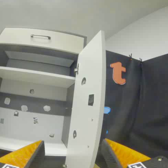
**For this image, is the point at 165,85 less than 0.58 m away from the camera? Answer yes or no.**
no

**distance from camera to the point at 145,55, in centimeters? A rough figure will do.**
Close to 130 cm.

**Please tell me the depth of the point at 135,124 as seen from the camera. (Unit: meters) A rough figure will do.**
I'd estimate 1.05 m.

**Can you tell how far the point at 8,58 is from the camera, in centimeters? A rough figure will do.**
It's 66 cm away.

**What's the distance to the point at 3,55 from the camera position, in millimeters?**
Close to 560 mm.

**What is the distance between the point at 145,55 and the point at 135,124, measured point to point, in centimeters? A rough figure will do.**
I get 102 cm.

